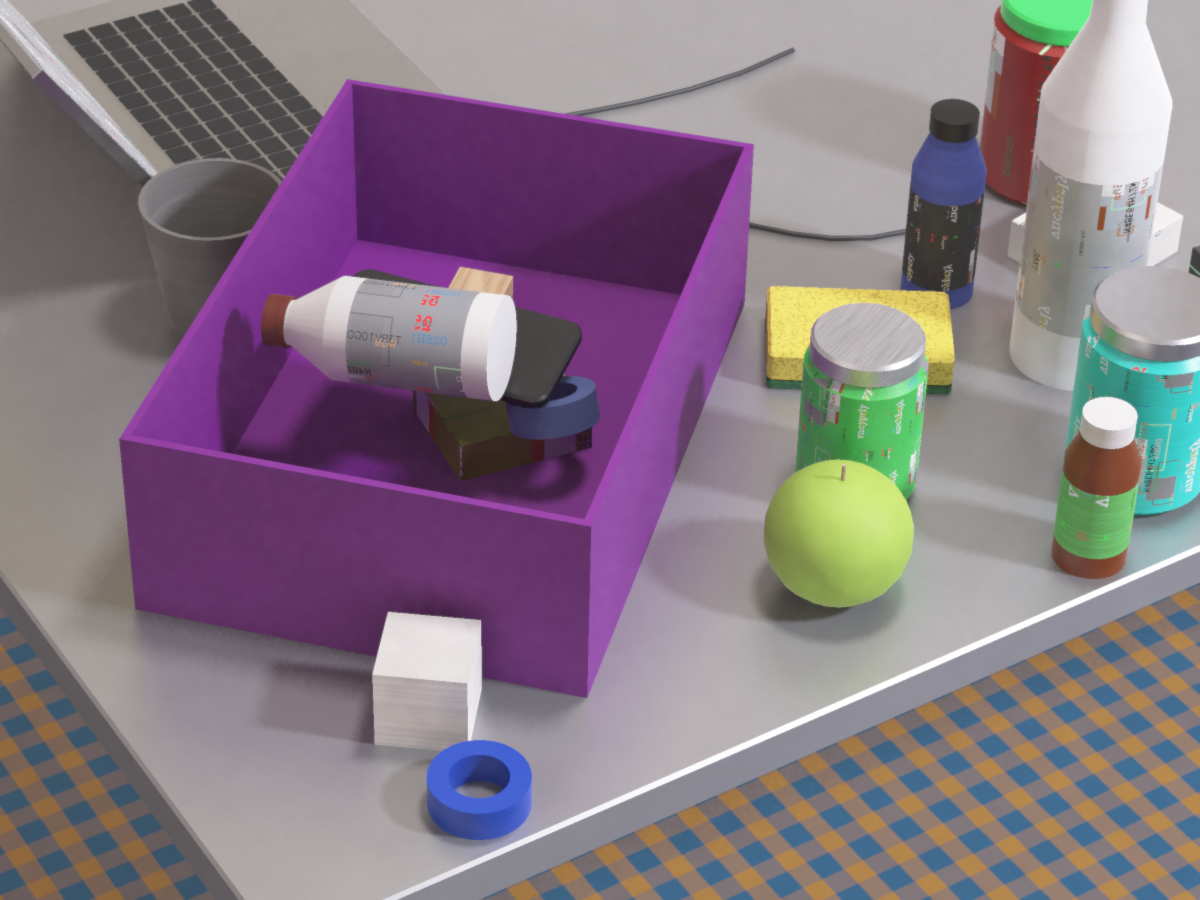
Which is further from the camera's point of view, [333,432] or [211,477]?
[333,432]

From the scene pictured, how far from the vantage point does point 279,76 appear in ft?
7.128

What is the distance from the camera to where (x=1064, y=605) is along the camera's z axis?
69.77 inches

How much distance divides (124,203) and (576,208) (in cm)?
31.1

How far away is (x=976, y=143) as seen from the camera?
193.8 centimetres

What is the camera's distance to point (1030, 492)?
6.071 feet

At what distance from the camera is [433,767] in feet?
5.354

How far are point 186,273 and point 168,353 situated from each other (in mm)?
62

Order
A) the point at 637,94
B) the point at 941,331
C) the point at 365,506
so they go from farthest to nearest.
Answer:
the point at 637,94 > the point at 941,331 > the point at 365,506

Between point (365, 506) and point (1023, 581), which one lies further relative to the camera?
point (1023, 581)

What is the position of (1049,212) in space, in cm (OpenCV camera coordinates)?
(26.5, -14.0, 186.4)

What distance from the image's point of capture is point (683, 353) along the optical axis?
180.7 cm

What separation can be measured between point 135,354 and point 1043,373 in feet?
1.825

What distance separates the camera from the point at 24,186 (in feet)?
6.833

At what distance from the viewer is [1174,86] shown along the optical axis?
2211mm

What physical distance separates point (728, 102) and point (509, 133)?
272mm

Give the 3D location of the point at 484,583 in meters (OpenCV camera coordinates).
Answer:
(-0.061, 0.071, 1.673)
